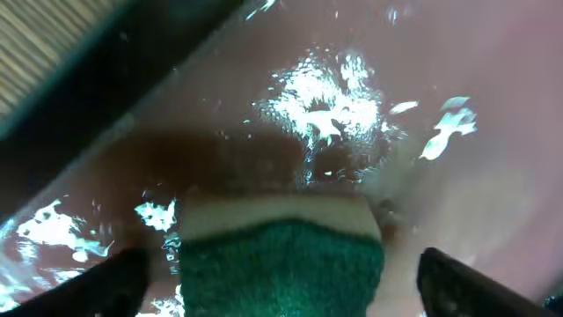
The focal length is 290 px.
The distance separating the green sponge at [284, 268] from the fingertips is 2.2 centimeters.
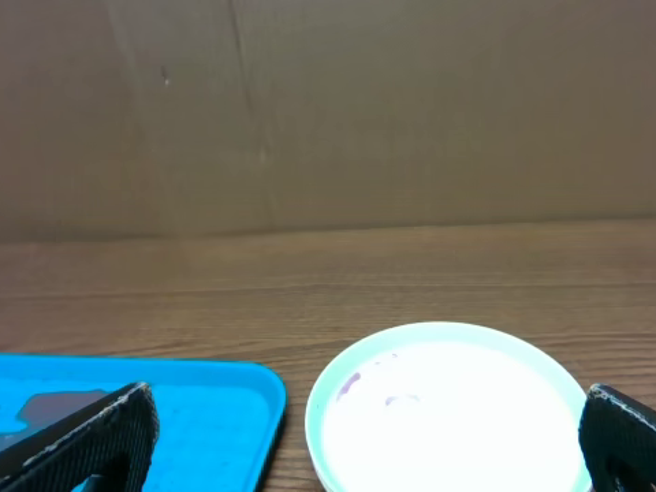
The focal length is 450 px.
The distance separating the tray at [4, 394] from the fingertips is 42.1 centimeters.
